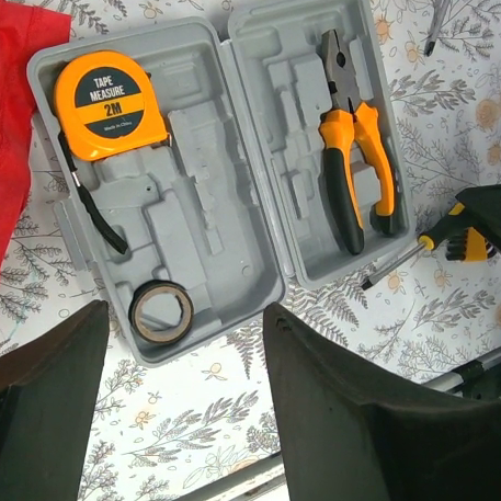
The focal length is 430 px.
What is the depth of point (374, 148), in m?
0.32
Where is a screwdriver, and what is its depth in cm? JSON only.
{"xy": [453, 221], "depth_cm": 36.8}
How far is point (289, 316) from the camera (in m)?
0.12
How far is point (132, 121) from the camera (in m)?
0.25
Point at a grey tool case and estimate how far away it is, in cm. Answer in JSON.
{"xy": [219, 211], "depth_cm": 29.9}
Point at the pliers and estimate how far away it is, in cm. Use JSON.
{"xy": [351, 117], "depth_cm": 30.9}
